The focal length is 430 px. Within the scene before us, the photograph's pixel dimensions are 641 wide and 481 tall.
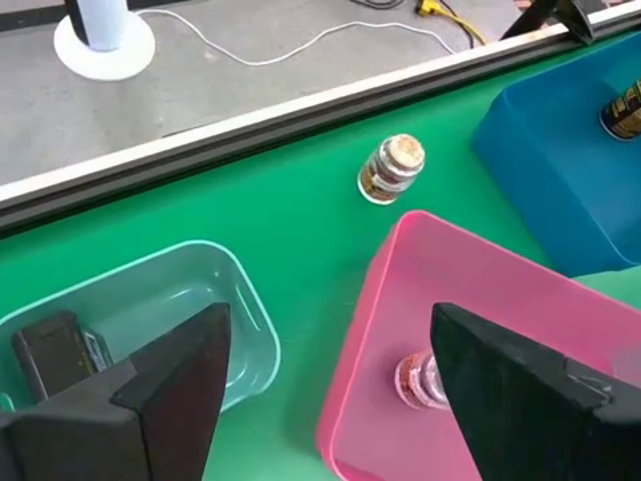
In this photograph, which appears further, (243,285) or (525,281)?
(525,281)

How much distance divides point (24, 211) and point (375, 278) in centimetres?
25.8

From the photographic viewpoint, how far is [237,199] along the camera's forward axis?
35.6 cm

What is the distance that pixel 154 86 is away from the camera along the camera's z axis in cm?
134.6

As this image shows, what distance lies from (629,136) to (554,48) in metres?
0.131

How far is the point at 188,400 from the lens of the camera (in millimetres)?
75

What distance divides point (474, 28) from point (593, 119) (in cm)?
156.4

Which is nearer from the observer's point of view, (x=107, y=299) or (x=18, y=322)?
(x=18, y=322)

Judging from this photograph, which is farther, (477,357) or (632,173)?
(632,173)

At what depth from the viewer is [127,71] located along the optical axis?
1320mm

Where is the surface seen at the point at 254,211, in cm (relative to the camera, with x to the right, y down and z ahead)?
(-5.5, -2.4, 35.6)

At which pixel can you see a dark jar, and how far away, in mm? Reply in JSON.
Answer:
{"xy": [54, 353], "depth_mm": 207}

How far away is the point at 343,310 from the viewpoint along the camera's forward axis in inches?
13.71

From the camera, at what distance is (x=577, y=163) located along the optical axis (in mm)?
475

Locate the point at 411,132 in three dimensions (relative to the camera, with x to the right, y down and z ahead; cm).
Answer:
(8.9, -10.5, 43.1)

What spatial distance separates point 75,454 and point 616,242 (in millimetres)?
518

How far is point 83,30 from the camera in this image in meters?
1.232

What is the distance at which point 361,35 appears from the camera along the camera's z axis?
5.460 ft
